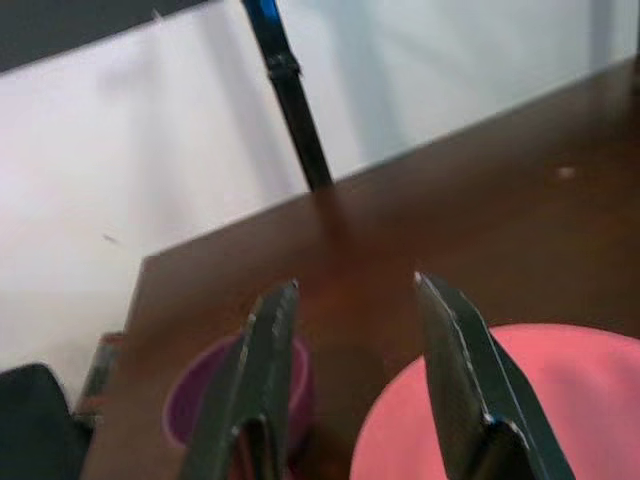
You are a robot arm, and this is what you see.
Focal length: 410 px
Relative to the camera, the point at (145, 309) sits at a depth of 516 mm.
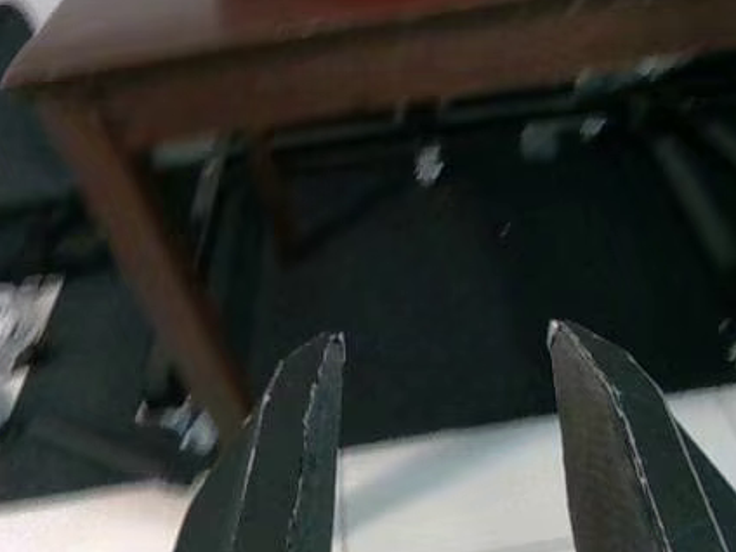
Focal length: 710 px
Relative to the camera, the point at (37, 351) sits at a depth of 1250 mm.
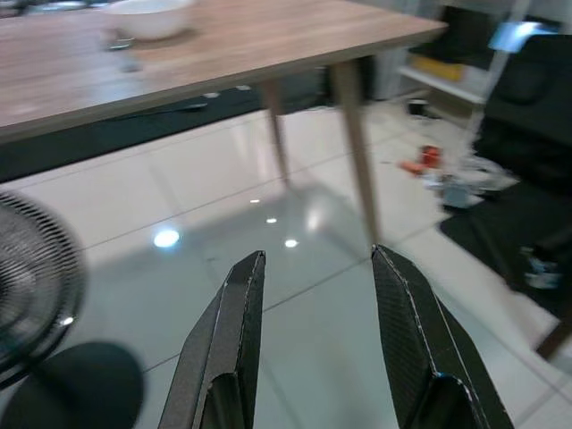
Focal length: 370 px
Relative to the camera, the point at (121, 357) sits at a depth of 898 mm.
